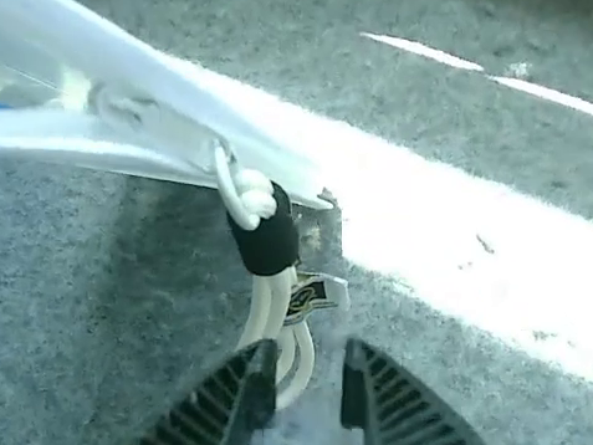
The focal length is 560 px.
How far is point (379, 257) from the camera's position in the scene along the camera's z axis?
280 millimetres

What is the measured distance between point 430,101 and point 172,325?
0.189 metres

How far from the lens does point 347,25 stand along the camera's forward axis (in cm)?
35.8

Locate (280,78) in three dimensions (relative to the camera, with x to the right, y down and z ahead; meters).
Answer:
(-0.010, -0.086, 0.344)

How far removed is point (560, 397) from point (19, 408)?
0.248 m

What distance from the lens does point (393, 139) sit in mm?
313

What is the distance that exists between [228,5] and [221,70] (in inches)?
2.17

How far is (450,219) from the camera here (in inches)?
11.26

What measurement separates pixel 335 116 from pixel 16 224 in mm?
187

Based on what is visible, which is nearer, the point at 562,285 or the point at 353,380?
the point at 353,380

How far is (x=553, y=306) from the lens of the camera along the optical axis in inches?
10.15

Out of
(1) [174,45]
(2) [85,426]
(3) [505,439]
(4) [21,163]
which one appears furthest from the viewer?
(1) [174,45]

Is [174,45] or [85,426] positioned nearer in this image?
[85,426]

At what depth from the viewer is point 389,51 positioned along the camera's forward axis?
1.130 ft

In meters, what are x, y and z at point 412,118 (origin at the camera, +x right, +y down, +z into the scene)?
(0.066, -0.059, 0.319)

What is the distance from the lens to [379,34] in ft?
1.155

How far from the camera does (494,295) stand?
26.4cm

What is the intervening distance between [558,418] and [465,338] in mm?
50

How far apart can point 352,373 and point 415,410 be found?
0.76 inches

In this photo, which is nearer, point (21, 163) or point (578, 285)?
point (578, 285)

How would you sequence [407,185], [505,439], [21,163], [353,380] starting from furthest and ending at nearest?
[21,163] > [407,185] > [505,439] > [353,380]

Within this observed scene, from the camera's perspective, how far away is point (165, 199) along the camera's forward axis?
1.023 ft

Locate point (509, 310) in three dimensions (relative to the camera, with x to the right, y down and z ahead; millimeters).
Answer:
(100, 41, 260)
